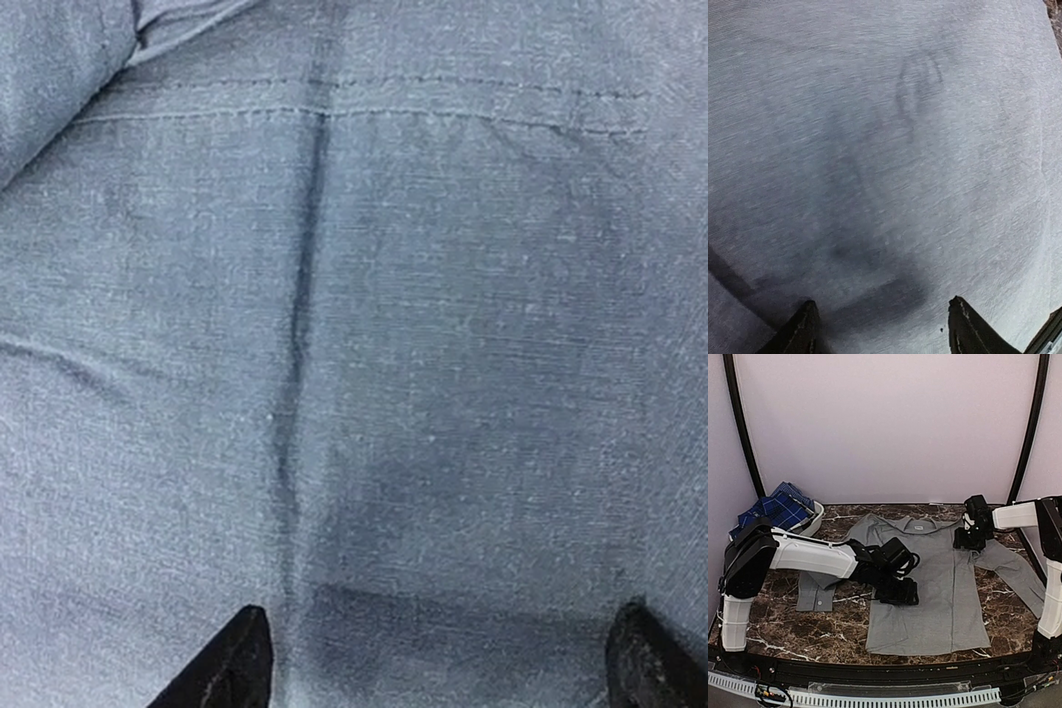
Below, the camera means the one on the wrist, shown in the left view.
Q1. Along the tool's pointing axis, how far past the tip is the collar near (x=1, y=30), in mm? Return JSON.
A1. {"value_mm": 43}

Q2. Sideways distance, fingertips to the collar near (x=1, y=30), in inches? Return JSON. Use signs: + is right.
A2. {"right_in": -3.3}

